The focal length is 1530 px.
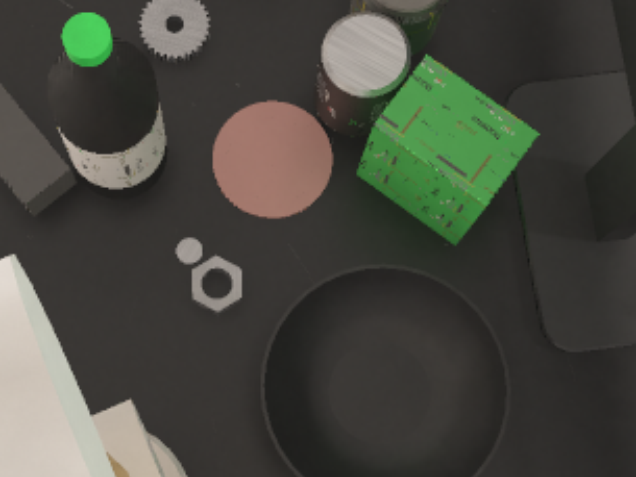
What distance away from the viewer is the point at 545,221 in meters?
1.220

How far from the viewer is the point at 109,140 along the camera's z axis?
1.032 metres

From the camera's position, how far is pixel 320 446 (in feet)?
3.851

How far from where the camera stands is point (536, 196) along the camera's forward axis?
48.16 inches

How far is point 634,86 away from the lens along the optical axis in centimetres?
115.3

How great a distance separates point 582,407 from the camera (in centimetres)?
120.4

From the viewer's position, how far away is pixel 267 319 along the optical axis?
120.3 cm

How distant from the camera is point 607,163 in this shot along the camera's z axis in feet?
3.797
